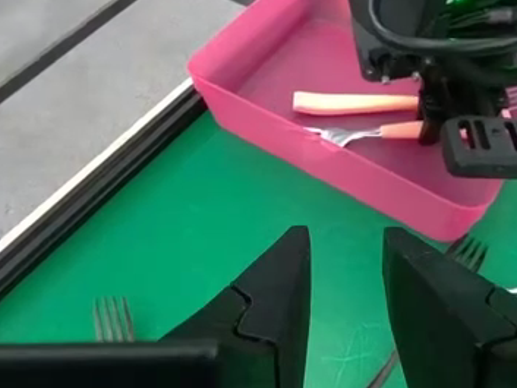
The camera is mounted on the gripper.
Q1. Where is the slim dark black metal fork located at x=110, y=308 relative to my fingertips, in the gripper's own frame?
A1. 0.146 m to the left; 0.152 m down; 0.181 m forward

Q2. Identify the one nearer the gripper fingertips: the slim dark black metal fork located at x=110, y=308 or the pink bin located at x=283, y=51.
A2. the slim dark black metal fork

